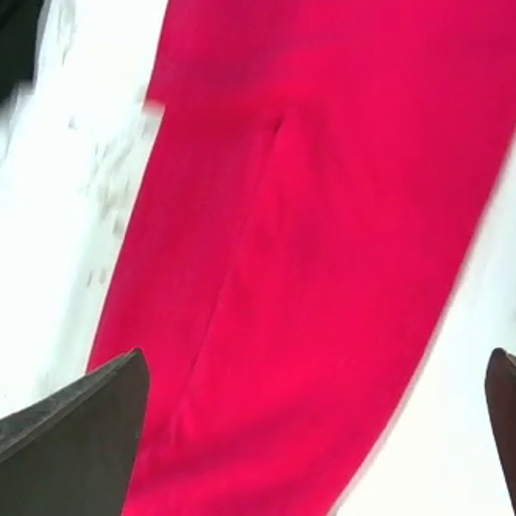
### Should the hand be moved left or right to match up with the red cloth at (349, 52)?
right

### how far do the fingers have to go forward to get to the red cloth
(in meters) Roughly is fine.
0.25

